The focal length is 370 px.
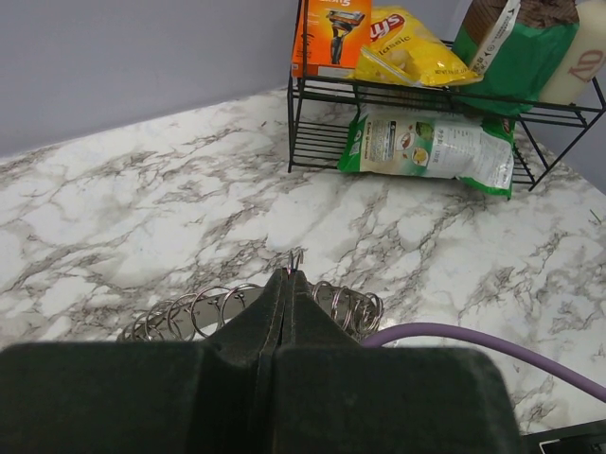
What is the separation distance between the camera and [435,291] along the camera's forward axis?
498 millimetres

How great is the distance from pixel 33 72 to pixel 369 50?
1.400 feet

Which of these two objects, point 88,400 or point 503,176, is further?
point 503,176

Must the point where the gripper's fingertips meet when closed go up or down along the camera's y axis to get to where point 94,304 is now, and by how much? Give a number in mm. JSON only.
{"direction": "down", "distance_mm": 64}

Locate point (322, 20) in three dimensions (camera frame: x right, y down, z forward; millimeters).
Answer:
(23, -293, 510)

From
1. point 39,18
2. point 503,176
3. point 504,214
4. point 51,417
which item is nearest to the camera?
point 51,417

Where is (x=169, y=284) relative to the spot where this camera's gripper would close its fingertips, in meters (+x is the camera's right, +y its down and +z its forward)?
(-0.159, 0.045, 0.299)

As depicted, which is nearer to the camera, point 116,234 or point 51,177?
point 116,234

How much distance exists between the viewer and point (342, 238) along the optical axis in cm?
52.5

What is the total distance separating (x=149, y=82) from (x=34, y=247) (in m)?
0.289

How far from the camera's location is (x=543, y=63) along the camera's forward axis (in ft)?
1.507

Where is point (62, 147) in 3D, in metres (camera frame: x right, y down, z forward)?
(-0.361, -0.125, 0.544)

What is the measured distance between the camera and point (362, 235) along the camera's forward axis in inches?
20.99

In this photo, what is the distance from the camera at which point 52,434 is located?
29mm

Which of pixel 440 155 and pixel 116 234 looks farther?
pixel 440 155

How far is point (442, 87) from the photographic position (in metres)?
0.475

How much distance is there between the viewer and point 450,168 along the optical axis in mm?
544

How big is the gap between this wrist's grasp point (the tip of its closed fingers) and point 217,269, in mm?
337

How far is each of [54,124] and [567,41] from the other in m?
0.698

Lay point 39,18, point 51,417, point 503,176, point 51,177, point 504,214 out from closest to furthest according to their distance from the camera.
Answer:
point 51,417 < point 39,18 < point 51,177 < point 503,176 < point 504,214

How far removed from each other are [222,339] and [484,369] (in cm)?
6.0

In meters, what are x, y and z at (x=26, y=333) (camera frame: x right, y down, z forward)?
(-0.298, 0.109, 0.392)

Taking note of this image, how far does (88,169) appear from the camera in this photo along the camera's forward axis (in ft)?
1.731

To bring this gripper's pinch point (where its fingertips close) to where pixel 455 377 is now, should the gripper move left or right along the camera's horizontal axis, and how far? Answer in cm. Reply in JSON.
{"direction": "right", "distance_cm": 1.9}

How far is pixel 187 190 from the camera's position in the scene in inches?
20.98

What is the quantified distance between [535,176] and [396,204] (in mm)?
297

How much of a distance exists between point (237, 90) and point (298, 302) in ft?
2.076
